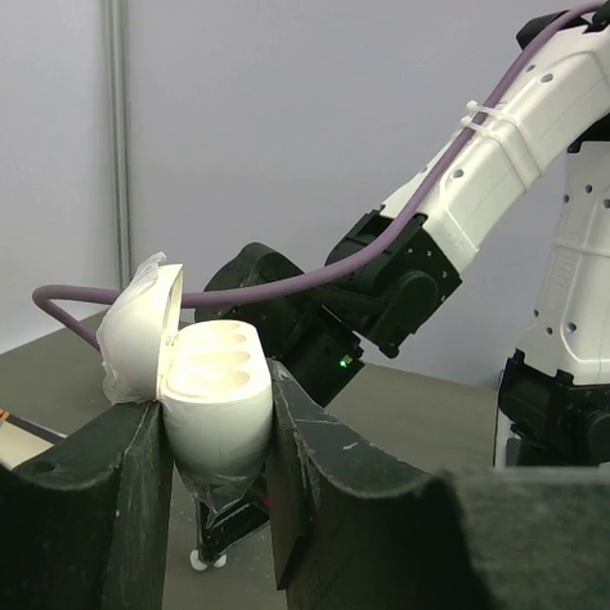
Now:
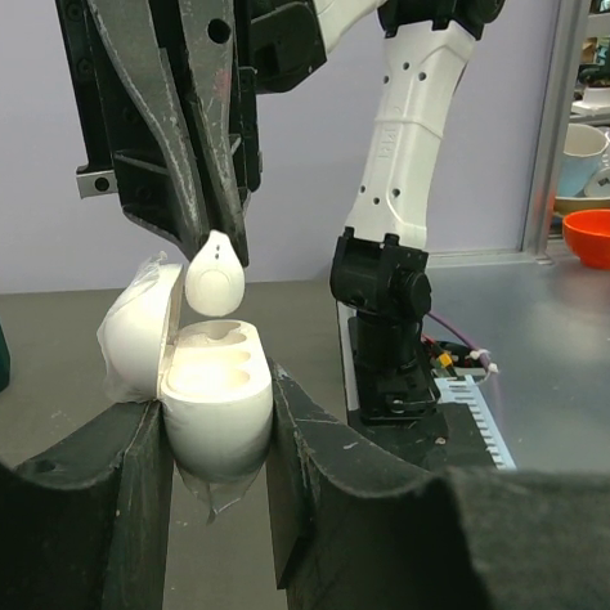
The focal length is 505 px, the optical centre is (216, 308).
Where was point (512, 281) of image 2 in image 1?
out of view
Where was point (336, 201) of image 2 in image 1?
[520, 312]
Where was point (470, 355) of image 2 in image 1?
out of view
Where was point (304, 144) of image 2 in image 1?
[498, 247]
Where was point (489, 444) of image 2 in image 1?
out of view
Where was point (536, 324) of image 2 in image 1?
out of view
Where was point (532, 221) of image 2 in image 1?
out of view
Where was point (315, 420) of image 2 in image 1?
on the gripper
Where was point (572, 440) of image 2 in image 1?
out of view
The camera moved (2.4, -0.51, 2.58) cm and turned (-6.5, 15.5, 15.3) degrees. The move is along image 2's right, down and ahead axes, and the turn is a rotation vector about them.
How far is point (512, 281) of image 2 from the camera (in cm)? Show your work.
Same point in image 1: out of view, so can't triangulate
Depth ≈ 70.2 cm
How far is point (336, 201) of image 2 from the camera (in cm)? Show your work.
Same point in image 1: (520, 312)
Lens distortion: small
With the camera's turn undone = (520, 312) rotated by (6.5, -15.5, -15.3) degrees = (345, 202)
Parallax in x = 345 − 336 = 9 px, too small to triangulate
Depth ≈ 78.9 cm
